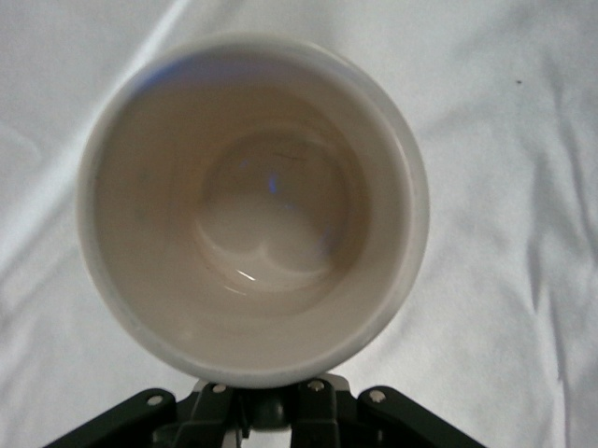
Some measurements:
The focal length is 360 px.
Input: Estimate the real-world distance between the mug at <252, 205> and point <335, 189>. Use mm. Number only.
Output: 41
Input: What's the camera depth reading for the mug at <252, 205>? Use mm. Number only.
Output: 178
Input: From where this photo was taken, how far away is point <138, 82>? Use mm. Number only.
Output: 104
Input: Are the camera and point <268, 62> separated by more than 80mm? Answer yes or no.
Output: yes
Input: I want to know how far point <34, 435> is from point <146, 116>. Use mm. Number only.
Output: 233
